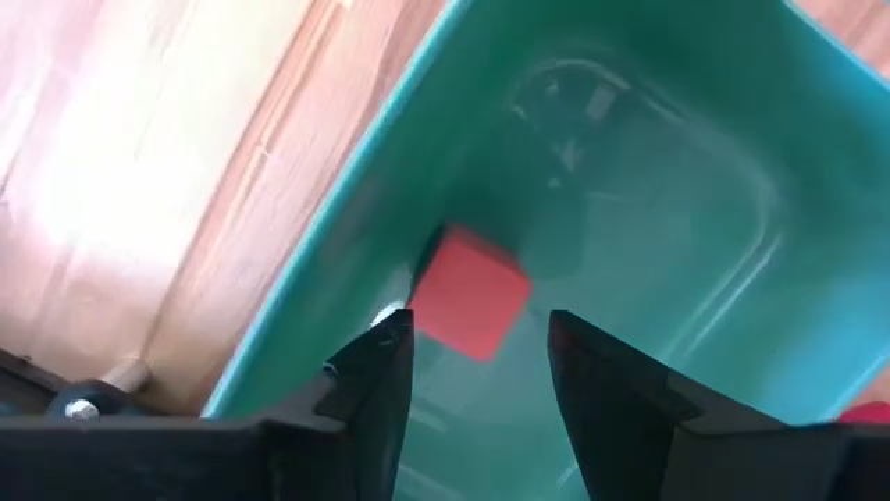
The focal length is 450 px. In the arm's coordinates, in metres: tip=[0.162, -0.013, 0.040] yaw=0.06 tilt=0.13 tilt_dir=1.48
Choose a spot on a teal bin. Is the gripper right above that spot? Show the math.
Teal bin: pixel (644, 137)
Going straight down, the gripper lands at: (481, 301)
Offset right in the image ~ 0.058 m
Offset up in the image ~ 0.048 m
Image right, in the arm's axes = (cos(yaw), sin(yaw)) = (cos(0.06), sin(0.06)) = (0.998, 0.060)
Image up, in the arm's axes = (-sin(yaw), cos(yaw)) = (-0.060, 0.998)
Move = offset right * image right + offset up * image up = 0.058 * (0.998, 0.060) + 0.048 * (-0.060, 0.998) = (0.055, 0.051) m
New position = tip + move = (0.162, -0.013) + (0.055, 0.051) = (0.217, 0.038) m
Distance to move = sqrt(0.055**2 + 0.051**2) = 0.075 m
Lined up (within 0.02 m)? 0.075 >= 0.02, so no
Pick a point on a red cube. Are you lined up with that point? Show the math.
Red cube: pixel (474, 287)
Going straight down, the gripper lands at: (481, 301)
Offset right in the image ~ -0.002 m
Offset up in the image ~ 0.004 m
Image right, in the arm's axes = (cos(yaw), sin(yaw)) = (cos(0.06), sin(0.06)) = (0.998, 0.060)
Image up, in the arm's axes = (-sin(yaw), cos(yaw)) = (-0.060, 0.998)
Move = offset right * image right + offset up * image up = -0.002 * (0.998, 0.060) + 0.004 * (-0.060, 0.998) = (-0.002, 0.004) m
New position = tip + move = (0.162, -0.013) + (-0.002, 0.004) = (0.160, -0.009) m
Distance to move = sqrt((-0.002)**2 + 0.004**2) = 0.004 m
Lined up (within 0.02 m)? 0.004 < 0.02, so yes
